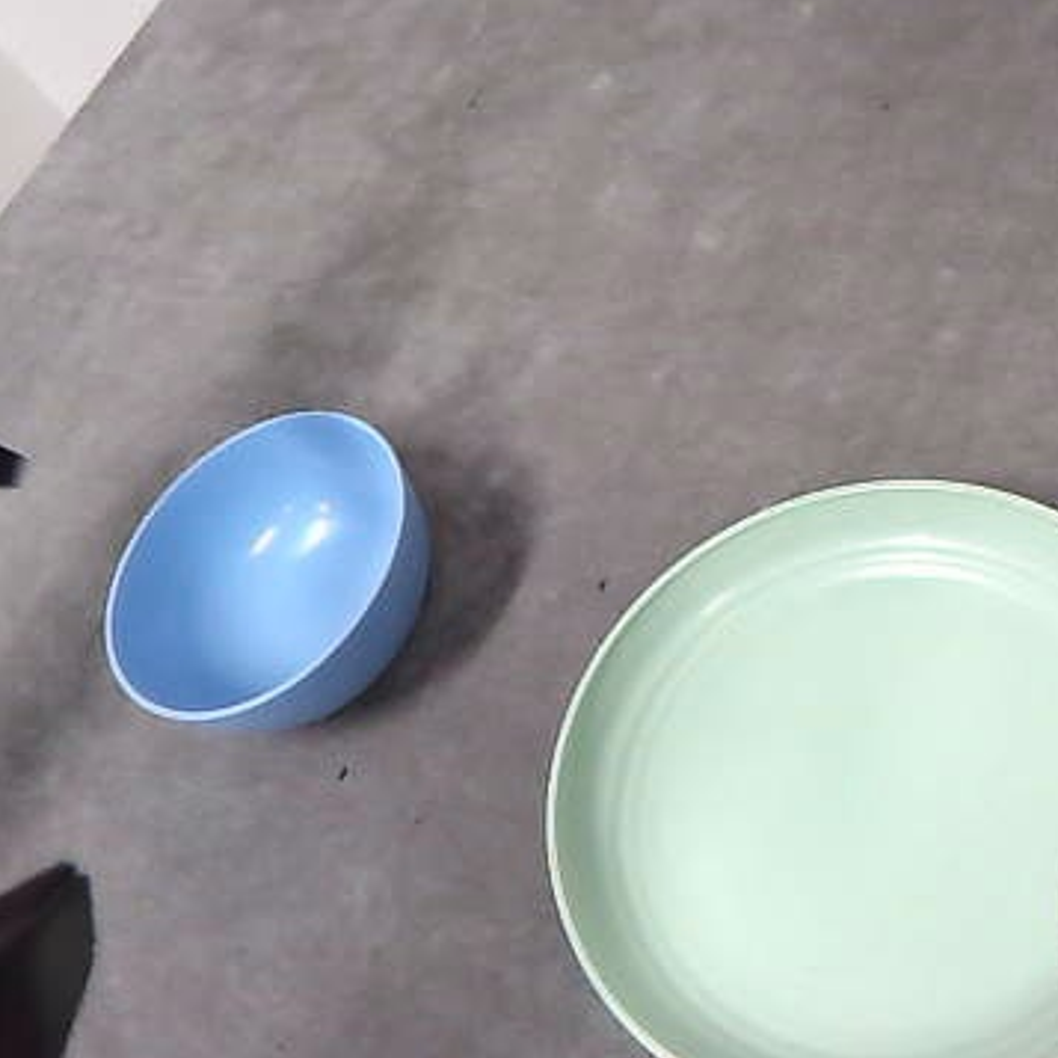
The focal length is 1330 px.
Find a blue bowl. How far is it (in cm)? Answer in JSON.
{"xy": [271, 579], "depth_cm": 56.3}
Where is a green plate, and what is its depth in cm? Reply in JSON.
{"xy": [849, 748], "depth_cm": 42.0}
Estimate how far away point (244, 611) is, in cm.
55.8
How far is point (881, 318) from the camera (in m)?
0.509
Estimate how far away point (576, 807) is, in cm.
43.4
